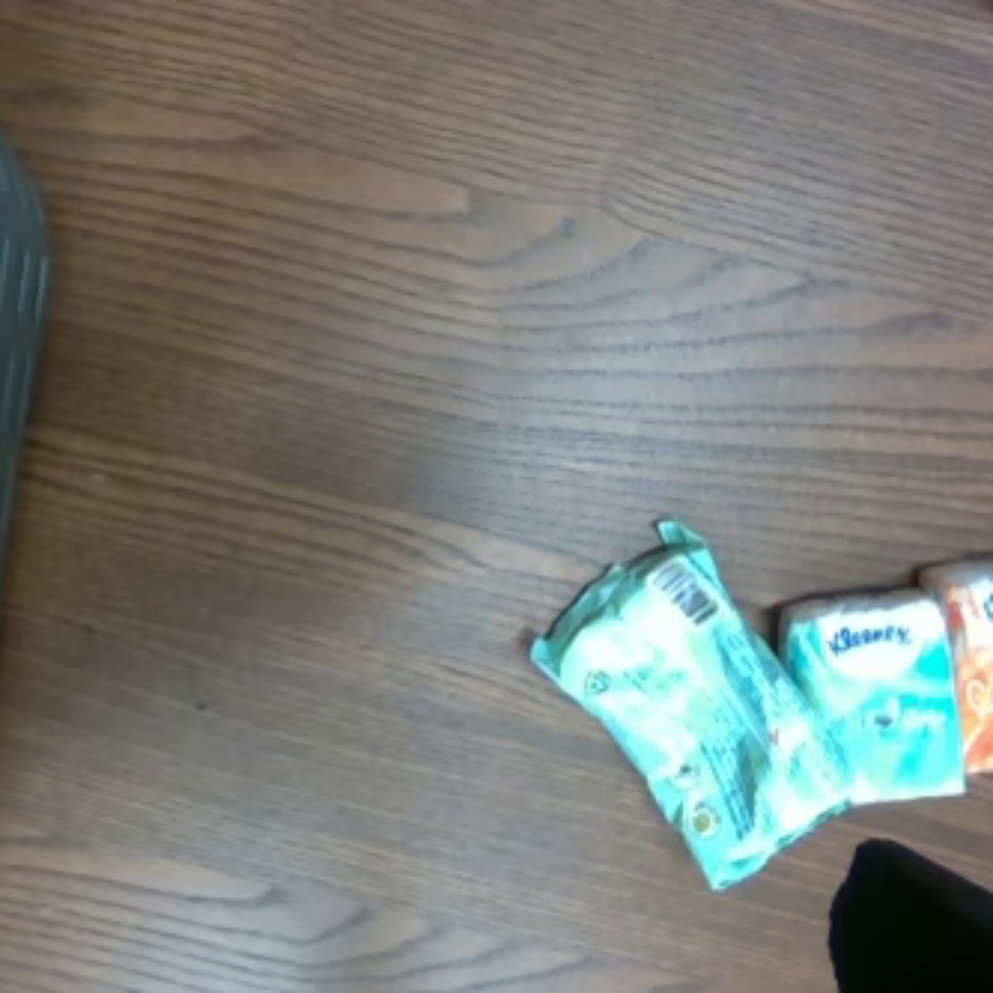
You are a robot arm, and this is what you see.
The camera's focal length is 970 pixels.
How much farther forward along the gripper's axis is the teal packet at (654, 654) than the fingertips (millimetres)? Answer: 232 mm
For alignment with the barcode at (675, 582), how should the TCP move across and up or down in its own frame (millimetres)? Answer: Right 112 mm, then down 99 mm
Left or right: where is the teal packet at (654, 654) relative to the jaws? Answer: Right
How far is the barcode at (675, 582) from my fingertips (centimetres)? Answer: 28.4 cm
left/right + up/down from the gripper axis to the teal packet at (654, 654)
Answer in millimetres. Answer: Right 105 mm, then down 123 mm
